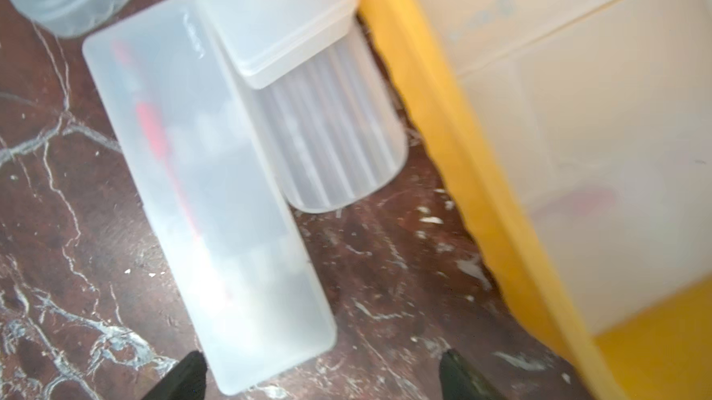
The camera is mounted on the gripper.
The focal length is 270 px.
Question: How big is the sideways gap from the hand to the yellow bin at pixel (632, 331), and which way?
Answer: 0.153 m to the right

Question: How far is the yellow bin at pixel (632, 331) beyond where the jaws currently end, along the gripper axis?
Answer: 0.033 m

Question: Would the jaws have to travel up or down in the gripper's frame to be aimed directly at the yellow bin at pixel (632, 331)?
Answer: down

